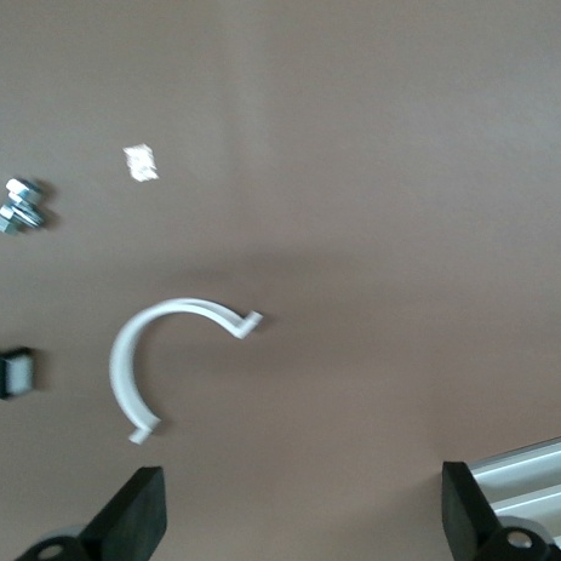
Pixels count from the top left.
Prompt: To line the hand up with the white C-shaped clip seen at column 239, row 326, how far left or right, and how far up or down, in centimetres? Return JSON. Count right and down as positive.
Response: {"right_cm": -8.9, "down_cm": -0.3}

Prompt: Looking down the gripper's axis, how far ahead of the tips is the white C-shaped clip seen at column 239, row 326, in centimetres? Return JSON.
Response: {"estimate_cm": 32.0}

